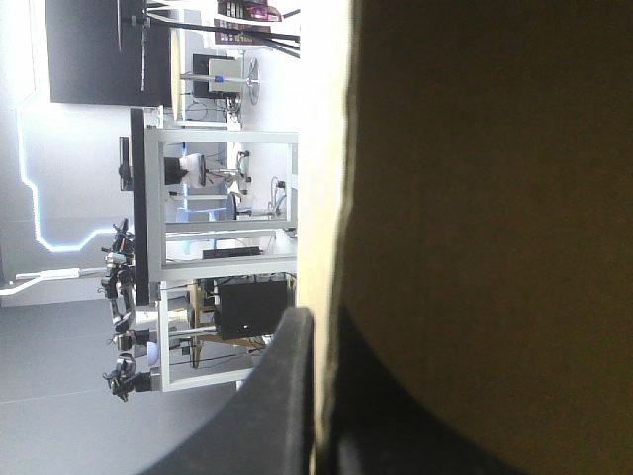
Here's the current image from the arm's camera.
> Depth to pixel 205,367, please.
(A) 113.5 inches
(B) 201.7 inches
A
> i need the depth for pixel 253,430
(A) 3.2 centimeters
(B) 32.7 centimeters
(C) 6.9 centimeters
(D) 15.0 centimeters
C
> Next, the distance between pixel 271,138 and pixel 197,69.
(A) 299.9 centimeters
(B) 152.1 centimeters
A
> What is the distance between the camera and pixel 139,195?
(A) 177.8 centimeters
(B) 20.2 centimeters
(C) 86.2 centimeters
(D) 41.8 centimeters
A
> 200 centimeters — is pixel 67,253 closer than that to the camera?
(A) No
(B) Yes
A
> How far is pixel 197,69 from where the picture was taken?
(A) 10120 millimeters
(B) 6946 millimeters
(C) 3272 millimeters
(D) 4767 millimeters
D
